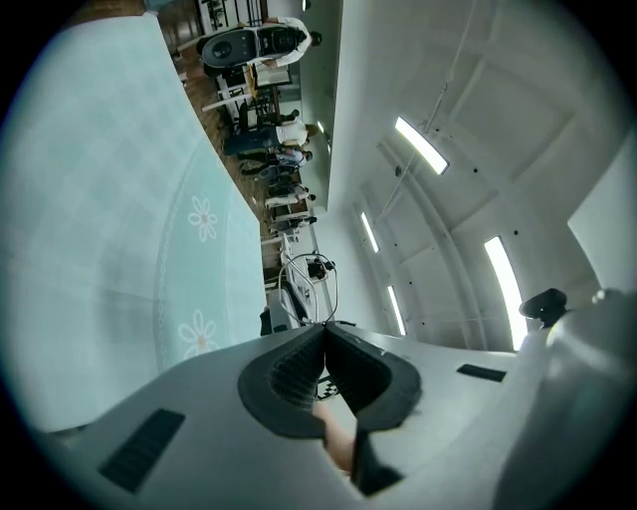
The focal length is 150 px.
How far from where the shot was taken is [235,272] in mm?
556

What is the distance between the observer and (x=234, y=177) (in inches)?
86.30

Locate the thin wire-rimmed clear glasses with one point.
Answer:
(311, 290)

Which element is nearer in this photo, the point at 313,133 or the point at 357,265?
the point at 313,133

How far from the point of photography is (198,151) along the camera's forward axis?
1.203 ft

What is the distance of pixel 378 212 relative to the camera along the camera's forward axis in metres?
4.126

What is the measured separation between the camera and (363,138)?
303.6 cm

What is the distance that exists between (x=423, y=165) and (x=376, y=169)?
1523 mm

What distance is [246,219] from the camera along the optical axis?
793mm

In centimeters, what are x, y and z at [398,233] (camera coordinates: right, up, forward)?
(204.2, 49.6, 368.9)

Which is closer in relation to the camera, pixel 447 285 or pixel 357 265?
pixel 447 285

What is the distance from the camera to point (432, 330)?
110.93 inches

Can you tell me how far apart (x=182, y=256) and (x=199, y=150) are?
0.379 meters

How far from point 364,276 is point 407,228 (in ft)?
6.155

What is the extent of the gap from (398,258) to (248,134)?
14.122 ft

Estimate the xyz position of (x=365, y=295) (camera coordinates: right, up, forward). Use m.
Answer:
(1.329, -1.279, 4.275)

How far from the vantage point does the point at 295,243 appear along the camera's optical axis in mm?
4483

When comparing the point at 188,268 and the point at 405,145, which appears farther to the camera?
the point at 405,145
